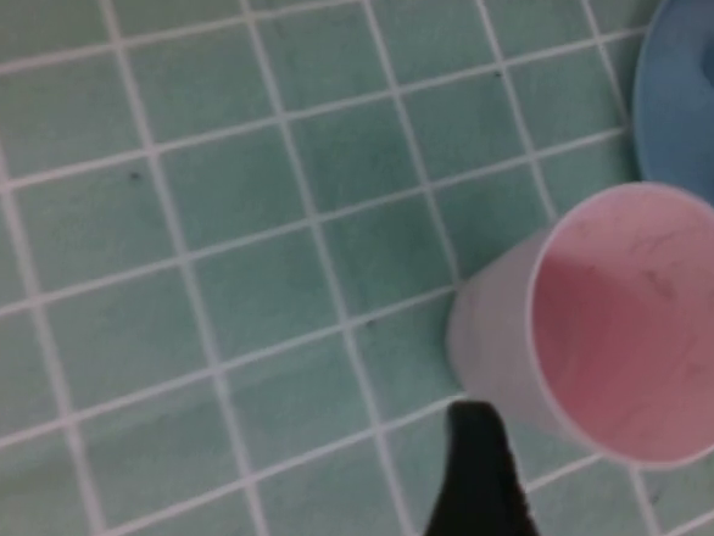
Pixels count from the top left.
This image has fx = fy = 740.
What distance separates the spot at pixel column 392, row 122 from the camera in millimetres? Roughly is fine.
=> 301 mm
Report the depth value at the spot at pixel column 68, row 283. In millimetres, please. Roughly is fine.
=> 261 mm
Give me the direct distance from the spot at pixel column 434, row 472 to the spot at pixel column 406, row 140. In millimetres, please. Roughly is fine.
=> 222 mm
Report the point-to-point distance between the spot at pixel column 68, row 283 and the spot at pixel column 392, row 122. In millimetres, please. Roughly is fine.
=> 138 mm
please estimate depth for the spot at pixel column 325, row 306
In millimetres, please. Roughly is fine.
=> 281 mm
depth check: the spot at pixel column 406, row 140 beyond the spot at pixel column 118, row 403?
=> Yes
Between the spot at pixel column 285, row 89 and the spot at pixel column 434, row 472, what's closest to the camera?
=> The spot at pixel column 434, row 472
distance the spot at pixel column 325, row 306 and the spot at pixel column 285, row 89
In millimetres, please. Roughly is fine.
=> 87 mm
